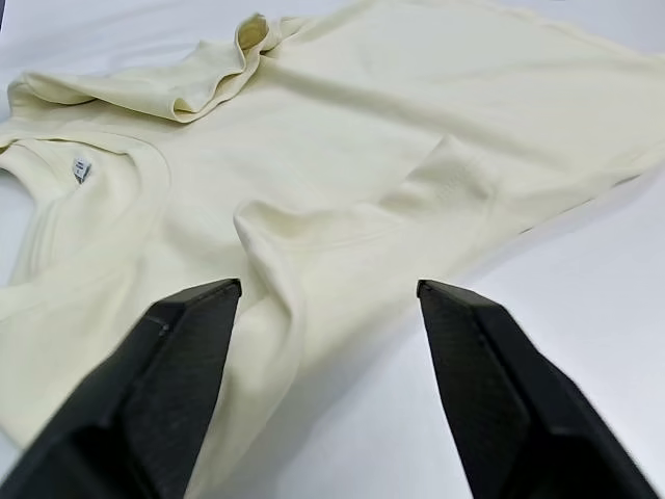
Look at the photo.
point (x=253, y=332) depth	10.9cm
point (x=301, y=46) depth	26.9cm
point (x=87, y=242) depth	14.8cm
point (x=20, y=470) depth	4.2cm
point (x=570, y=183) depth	15.5cm
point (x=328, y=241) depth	13.3cm
